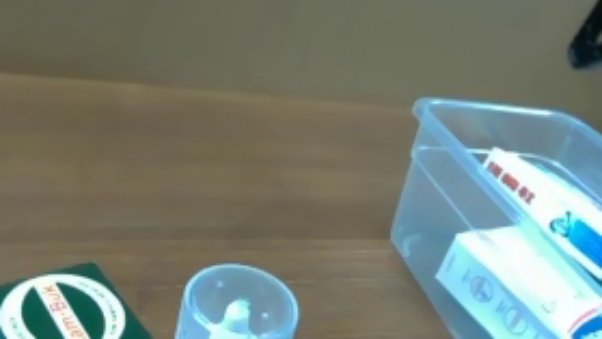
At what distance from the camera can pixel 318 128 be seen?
0.62 metres

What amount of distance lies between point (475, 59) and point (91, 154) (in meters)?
0.40

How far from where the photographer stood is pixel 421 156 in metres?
0.45

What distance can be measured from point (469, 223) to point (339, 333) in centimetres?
9.4

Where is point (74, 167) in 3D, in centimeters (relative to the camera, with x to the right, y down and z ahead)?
(-15.7, -0.2, 47.6)

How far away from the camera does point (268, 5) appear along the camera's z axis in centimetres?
61.4

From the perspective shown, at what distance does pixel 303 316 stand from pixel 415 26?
0.36 m

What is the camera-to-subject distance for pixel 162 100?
0.60m

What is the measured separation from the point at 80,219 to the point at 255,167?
0.499ft

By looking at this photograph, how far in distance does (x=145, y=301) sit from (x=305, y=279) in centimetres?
10.1

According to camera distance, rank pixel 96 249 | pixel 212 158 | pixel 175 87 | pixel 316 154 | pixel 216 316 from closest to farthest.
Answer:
1. pixel 216 316
2. pixel 96 249
3. pixel 212 158
4. pixel 316 154
5. pixel 175 87

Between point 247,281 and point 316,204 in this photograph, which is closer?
point 247,281

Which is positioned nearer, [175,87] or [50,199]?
[50,199]

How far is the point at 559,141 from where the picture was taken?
495 millimetres

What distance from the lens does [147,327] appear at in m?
0.36

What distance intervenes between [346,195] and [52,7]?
28.1 cm

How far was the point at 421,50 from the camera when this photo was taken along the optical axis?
0.69 m

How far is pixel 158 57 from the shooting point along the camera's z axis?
60.9 centimetres

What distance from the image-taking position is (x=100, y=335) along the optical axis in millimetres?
313

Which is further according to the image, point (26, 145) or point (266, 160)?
point (266, 160)

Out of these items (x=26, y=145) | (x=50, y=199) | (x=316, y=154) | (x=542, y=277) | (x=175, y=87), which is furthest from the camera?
(x=175, y=87)

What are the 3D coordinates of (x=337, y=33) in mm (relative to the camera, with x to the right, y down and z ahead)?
(33, -125, 648)

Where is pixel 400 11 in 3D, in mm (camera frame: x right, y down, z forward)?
(91, -146, 655)
